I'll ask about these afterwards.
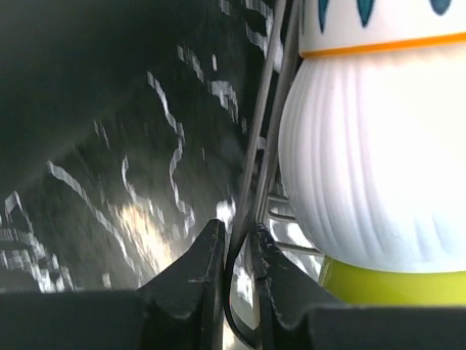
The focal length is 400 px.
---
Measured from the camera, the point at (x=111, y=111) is twenty-two centimetres away.
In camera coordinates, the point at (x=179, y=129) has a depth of twenty-three centimetres.
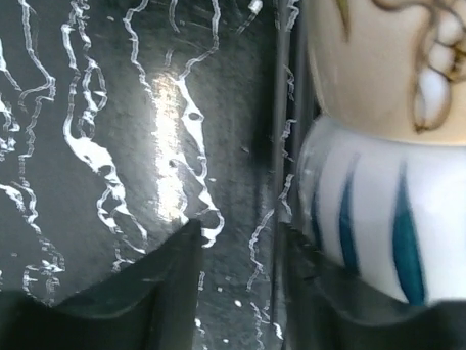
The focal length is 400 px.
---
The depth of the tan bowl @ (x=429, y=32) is eight centimetres.
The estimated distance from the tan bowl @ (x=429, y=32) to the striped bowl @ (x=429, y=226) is four centimetres.
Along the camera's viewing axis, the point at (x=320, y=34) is ten centimetres out.
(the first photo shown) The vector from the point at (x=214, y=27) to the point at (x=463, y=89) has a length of sixteen centimetres.
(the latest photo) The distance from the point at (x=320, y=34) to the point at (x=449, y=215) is five centimetres.
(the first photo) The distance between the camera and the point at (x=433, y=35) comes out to eight centimetres.
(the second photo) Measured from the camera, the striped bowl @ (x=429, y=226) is eight centimetres away.
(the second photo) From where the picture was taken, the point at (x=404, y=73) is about eight centimetres away.
